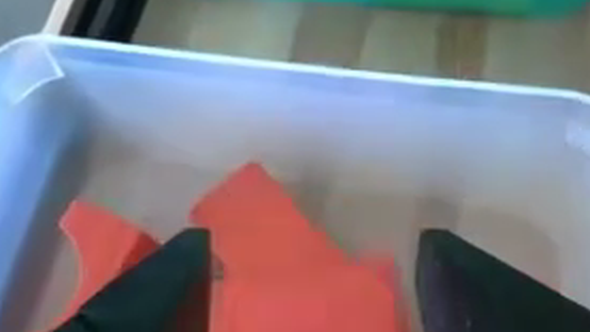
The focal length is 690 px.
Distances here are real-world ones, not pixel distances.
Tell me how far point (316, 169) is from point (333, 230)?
23mm

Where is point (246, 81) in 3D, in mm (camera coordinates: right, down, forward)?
(-14, -24, 199)

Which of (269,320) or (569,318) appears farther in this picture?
(269,320)

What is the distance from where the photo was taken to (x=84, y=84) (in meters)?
0.224

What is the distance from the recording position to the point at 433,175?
0.750 feet

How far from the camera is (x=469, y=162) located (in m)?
0.215

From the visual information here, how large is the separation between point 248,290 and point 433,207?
0.217 ft

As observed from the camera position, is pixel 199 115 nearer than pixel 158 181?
Yes

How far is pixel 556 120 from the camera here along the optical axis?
0.174 m

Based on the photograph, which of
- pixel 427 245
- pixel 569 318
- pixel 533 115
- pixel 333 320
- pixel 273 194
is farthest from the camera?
pixel 273 194

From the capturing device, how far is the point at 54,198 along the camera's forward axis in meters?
0.241

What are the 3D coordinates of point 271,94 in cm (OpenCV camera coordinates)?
(-0.7, -2.1, 20.2)

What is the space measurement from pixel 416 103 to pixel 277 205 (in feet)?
0.196

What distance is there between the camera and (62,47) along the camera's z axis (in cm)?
20.6

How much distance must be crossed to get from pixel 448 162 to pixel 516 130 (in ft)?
0.113

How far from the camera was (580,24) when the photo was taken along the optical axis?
0.247 metres

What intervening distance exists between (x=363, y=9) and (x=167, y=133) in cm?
8.9

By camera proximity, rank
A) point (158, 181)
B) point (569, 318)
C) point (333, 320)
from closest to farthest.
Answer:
point (569, 318) → point (333, 320) → point (158, 181)

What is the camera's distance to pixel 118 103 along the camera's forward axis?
23.3 cm

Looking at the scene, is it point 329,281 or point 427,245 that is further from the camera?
point 329,281

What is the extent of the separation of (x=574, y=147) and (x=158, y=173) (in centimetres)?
14.0

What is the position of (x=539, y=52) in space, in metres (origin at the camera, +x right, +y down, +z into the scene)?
(0.086, -0.040, 0.245)

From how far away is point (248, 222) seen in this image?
0.727 ft
